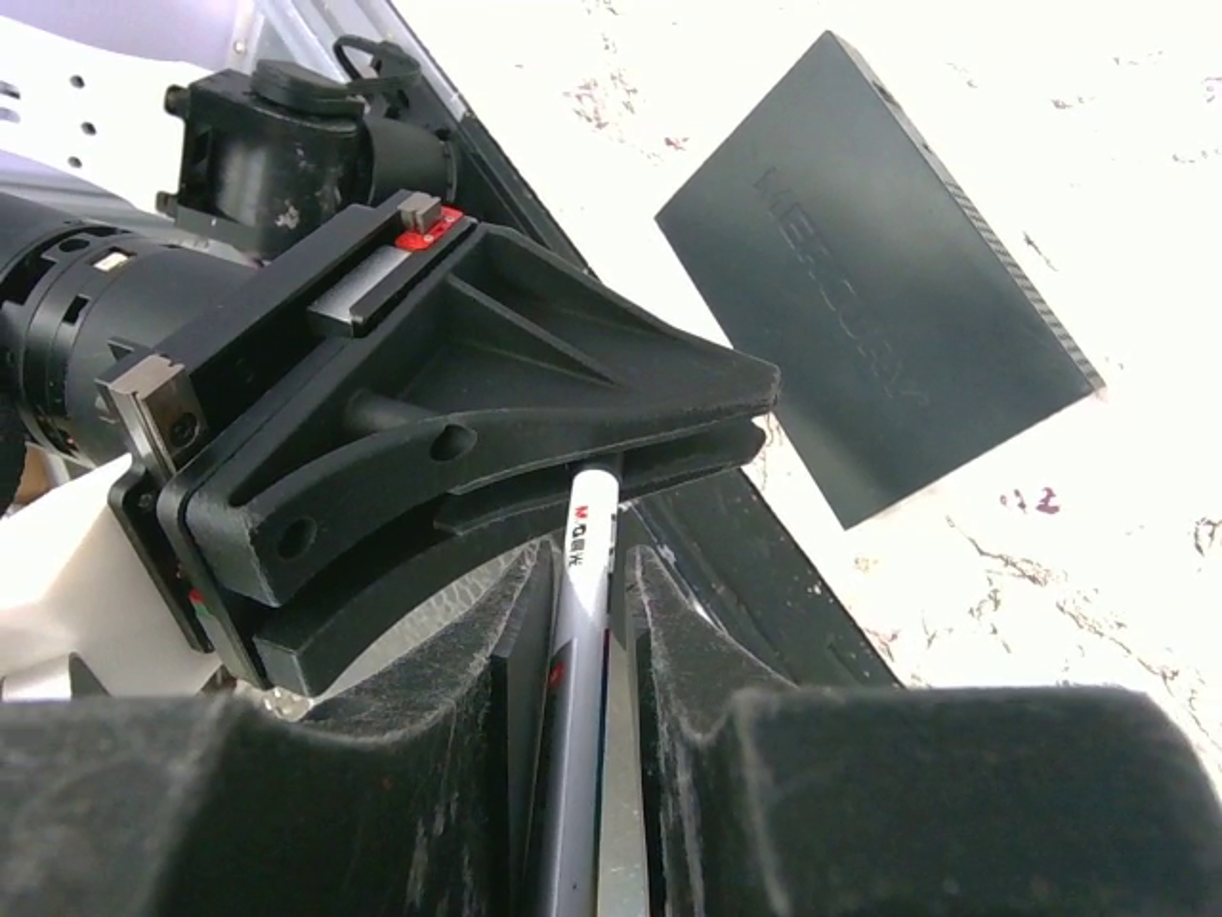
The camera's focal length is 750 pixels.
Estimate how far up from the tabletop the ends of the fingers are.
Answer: 192 millimetres
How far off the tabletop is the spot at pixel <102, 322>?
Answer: 248 millimetres
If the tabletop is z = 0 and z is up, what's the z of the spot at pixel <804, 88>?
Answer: 24 millimetres
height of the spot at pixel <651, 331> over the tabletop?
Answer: 152 millimetres
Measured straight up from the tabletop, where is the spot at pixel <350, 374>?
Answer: 222 millimetres
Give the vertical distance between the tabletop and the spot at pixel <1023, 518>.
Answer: 0 millimetres
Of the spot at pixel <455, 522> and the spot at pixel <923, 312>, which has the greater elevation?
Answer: the spot at pixel <455, 522>
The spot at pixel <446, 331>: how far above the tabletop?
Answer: 192 millimetres
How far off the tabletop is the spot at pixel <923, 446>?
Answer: 24 millimetres
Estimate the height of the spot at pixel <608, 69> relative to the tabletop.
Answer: 0 millimetres
